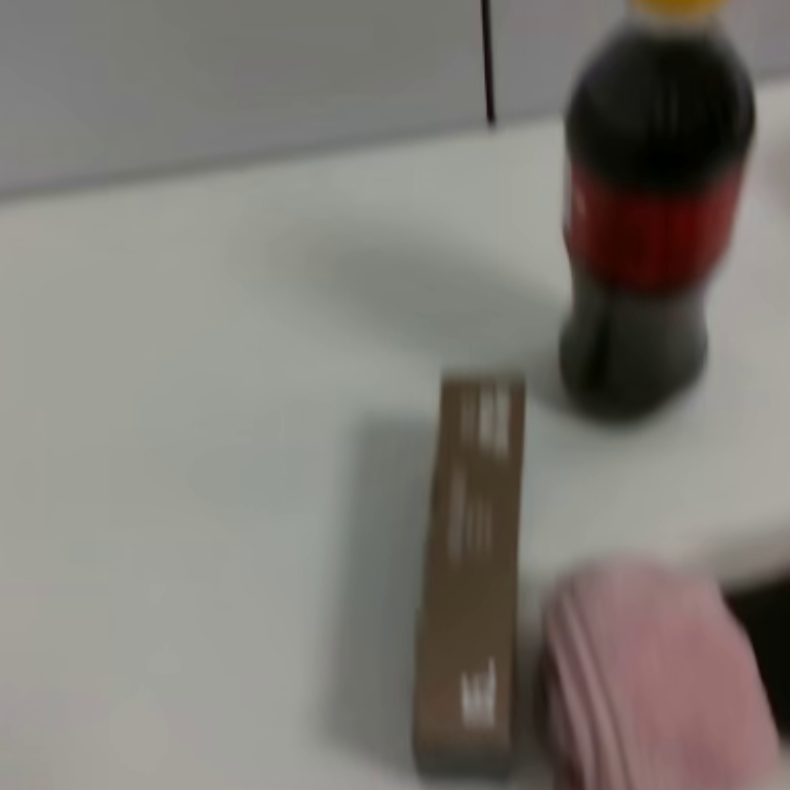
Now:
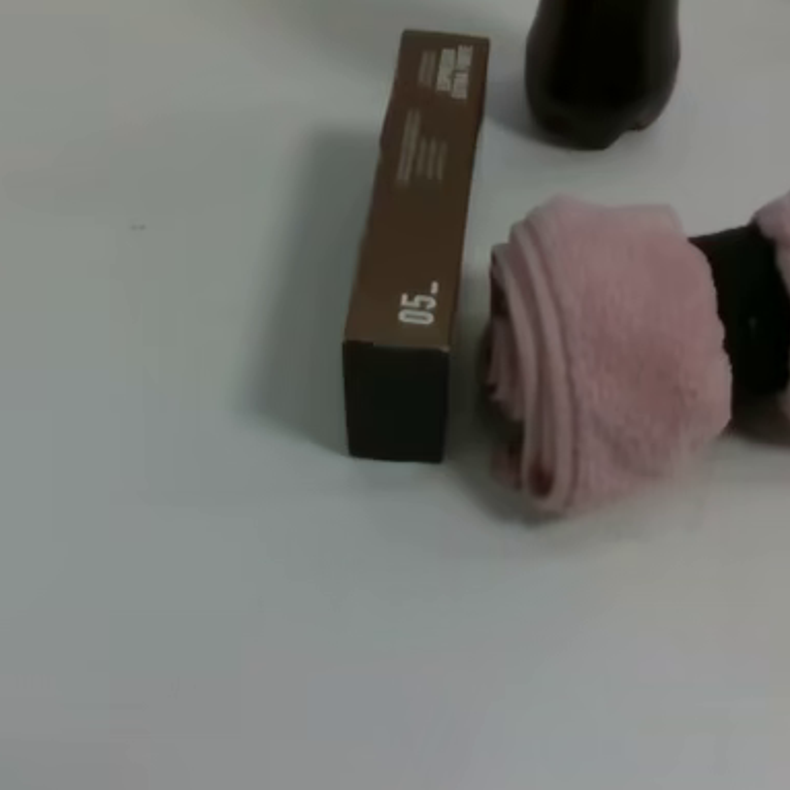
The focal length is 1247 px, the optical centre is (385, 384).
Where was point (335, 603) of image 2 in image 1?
out of view
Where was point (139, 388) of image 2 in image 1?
[223, 723]
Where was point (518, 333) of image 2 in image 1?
[574, 718]
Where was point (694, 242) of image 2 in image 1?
[733, 606]
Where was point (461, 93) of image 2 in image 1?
[502, 444]
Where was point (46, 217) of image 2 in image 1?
[123, 533]
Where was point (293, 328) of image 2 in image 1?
[361, 647]
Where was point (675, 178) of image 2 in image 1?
[711, 455]
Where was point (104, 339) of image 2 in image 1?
[187, 668]
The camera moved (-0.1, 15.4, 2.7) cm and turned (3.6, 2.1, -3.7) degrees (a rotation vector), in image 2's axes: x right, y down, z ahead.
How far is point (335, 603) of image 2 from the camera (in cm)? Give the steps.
Match in image 1: out of view, so can't triangulate
Depth ≈ 39.3 cm
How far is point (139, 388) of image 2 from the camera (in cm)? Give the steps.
Match in image 1: (223, 723)
Lens distortion: small
Corrected for the turn = (223, 723) rotated by (-3.6, -2.1, 3.7) degrees = (148, 798)
Parallax in y = 798 − 388 = 410 px
Pixels from centre = 798 − 384 = 414 px
Depth = (focal length × move down − pixels from centre × move ahead) ÷ parallax = (1247 × 15.4 − 414 × 2.7) ÷ 410 = (19203.8 − 1117.8) ÷ 410 = 18086 ÷ 410 = 44.1 cm
